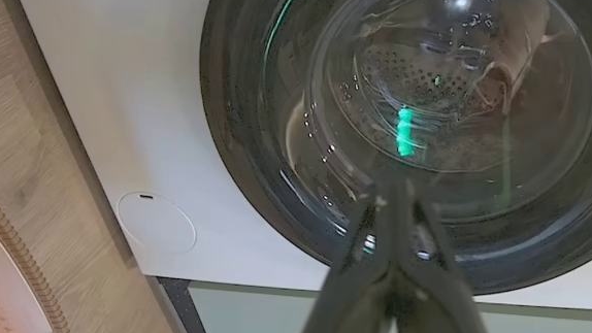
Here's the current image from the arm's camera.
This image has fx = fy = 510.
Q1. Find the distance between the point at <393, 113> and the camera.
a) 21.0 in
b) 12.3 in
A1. a

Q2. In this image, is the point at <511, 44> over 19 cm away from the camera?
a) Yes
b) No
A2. a

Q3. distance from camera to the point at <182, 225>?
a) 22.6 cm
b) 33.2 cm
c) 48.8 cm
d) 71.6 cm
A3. d

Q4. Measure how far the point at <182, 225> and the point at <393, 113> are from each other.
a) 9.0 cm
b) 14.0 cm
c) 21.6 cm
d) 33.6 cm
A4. d

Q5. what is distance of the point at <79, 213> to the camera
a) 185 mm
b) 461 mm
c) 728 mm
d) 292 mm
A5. c

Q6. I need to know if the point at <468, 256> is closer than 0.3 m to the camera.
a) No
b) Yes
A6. a

